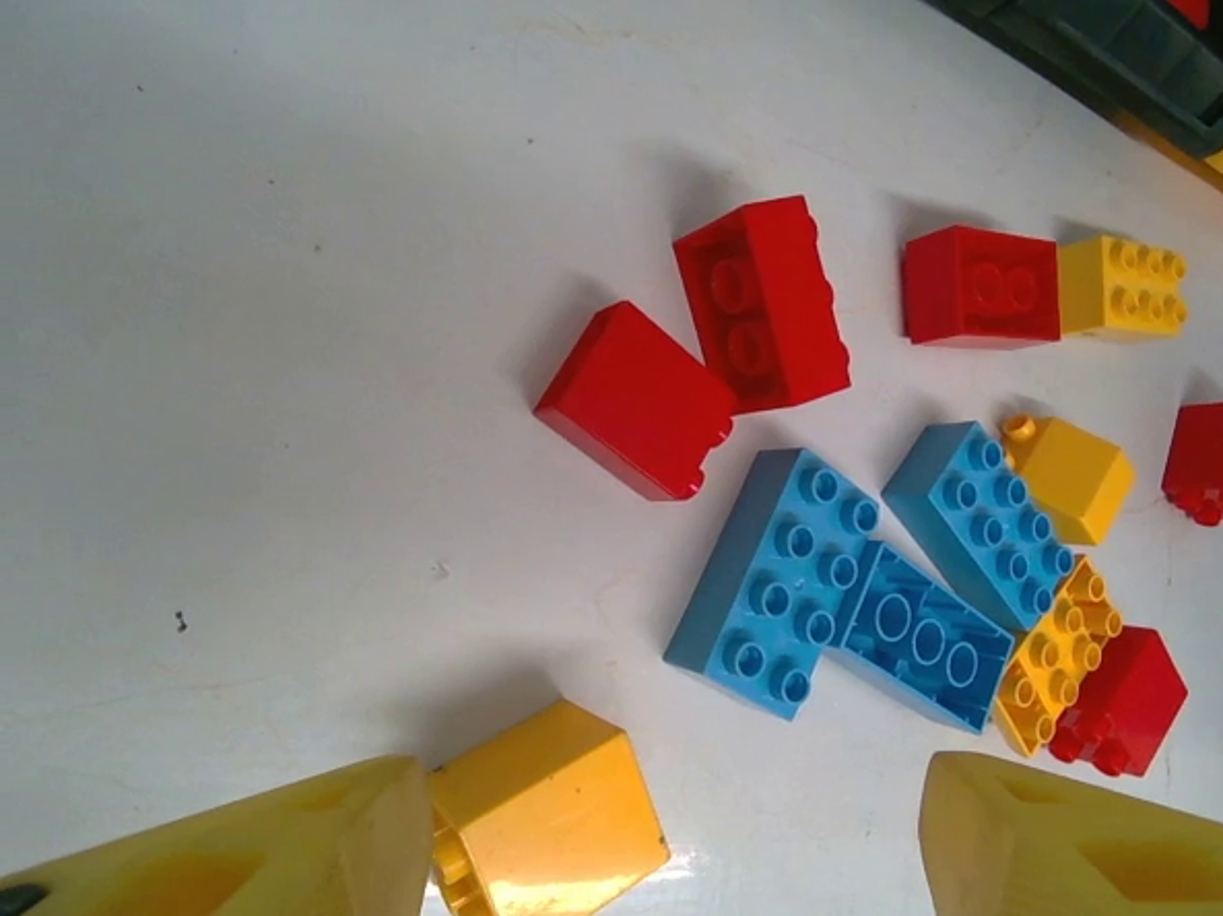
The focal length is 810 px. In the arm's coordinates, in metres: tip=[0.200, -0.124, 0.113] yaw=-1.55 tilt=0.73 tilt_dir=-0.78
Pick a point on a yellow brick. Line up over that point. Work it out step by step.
Yellow brick: pixel (547, 828)
Spot straight below the gripper: (431, 668)
Gap right in the image ≈ 0.013 m
Gap up in the image ≈ -0.027 m
Image right, in the arm's axes = (cos(yaw), sin(yaw)) = (cos(-1.55), sin(-1.55)) = (0.021, -1.000)
Image up, in the arm's axes = (-sin(yaw), cos(yaw)) = (1.000, 0.021)
Move = gap right × image right + gap up × image up = 0.013 × (0.021, -1.000) + (-0.027) × (1.000, 0.021) = (-0.027, -0.014) m
Goal = tip + move = (0.200, -0.124) + (-0.027, -0.014) = (0.173, -0.138) m
Length of the move = √((-0.027)² + (-0.014)²) = 0.030 m
Lined up before the move (within 0.02 m)? 0.030 ≥ 0.02, so no
